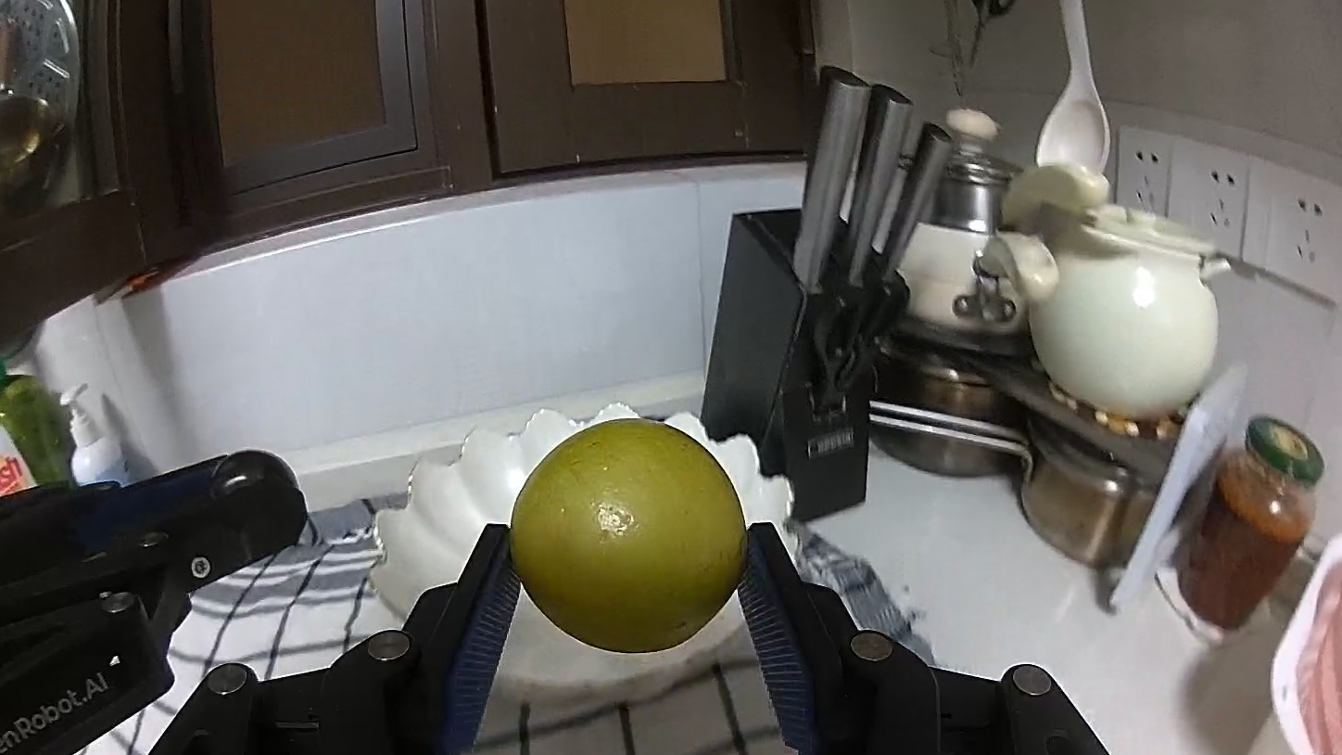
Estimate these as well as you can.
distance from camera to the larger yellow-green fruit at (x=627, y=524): 0.098 meters
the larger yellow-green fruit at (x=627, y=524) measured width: 0.045 meters
